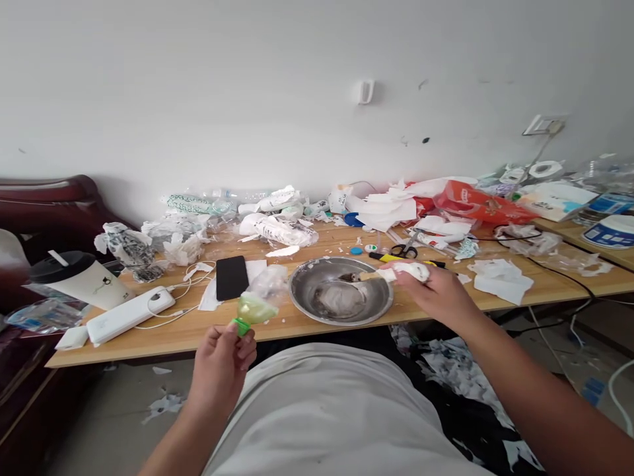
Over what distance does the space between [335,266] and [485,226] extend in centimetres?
51.8

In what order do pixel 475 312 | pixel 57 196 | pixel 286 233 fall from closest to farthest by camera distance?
pixel 475 312
pixel 286 233
pixel 57 196

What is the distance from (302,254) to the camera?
588 millimetres

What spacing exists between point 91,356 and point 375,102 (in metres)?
1.006

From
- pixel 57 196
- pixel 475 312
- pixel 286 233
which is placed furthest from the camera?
pixel 57 196

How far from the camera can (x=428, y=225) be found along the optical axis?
64.0cm

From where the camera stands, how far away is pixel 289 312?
0.415 metres

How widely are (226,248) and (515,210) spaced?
0.841 m

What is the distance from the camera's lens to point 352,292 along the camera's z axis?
0.467m

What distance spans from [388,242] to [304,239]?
31.6 centimetres

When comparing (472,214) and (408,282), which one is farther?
(472,214)

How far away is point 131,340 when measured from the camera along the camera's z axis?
1.190 feet

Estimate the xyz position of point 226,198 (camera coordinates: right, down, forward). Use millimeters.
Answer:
(-305, -174, 672)

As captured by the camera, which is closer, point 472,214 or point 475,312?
point 475,312

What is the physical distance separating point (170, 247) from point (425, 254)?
2.146 ft

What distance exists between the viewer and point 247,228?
0.522 meters

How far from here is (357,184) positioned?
781mm

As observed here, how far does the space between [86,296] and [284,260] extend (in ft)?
1.364

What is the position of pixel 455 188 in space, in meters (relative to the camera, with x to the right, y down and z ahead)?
(0.387, -0.184, 0.646)

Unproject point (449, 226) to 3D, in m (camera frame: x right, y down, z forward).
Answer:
(0.365, -0.041, 0.635)

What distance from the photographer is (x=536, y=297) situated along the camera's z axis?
47.9 cm

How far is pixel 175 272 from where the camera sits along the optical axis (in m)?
0.527
